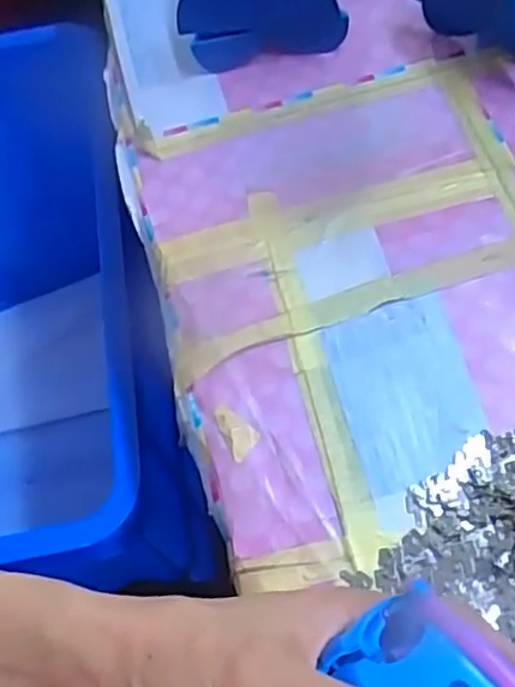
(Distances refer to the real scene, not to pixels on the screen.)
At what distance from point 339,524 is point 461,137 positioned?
246 mm

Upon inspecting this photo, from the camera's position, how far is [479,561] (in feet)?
0.951

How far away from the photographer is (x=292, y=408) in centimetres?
34.4

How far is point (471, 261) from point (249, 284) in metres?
0.120

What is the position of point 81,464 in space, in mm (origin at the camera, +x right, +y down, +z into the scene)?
(-207, 144, 855)

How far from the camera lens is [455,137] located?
42.4cm

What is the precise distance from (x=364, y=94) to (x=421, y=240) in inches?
4.89

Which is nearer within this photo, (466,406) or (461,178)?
(466,406)

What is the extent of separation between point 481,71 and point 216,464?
0.309 meters

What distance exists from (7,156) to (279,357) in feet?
1.836

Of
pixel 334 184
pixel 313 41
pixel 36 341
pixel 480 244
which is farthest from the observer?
pixel 36 341

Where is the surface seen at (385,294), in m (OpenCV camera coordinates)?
(0.068, -0.025, 0.368)

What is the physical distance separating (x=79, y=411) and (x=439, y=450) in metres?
0.629

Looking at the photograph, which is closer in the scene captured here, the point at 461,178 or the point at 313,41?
the point at 461,178

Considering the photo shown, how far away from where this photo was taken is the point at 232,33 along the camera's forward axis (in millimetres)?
467

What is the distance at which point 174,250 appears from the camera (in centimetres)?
40.8

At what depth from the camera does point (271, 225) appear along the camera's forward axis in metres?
0.402

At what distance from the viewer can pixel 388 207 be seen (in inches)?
15.65

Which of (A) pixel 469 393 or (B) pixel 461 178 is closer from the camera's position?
(A) pixel 469 393

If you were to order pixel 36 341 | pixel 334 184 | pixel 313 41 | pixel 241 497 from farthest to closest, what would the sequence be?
pixel 36 341 > pixel 313 41 > pixel 334 184 > pixel 241 497

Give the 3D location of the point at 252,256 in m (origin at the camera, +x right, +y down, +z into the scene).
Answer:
(-0.002, -0.047, 0.392)

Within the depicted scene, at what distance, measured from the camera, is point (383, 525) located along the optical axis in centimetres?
30.9

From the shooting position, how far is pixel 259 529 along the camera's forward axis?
31.6 cm
